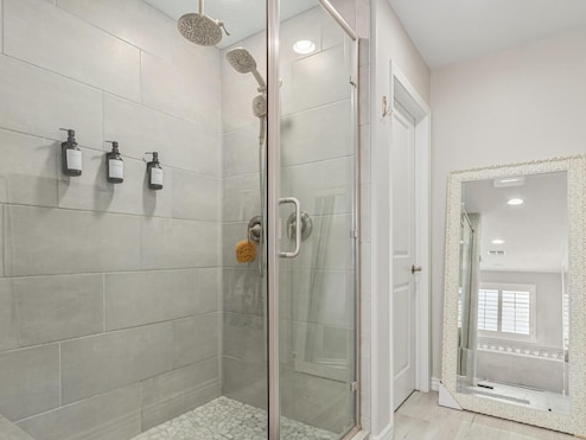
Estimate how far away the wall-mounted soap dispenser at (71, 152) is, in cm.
123.5
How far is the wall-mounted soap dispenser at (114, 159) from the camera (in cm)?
132.0
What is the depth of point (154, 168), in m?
1.395
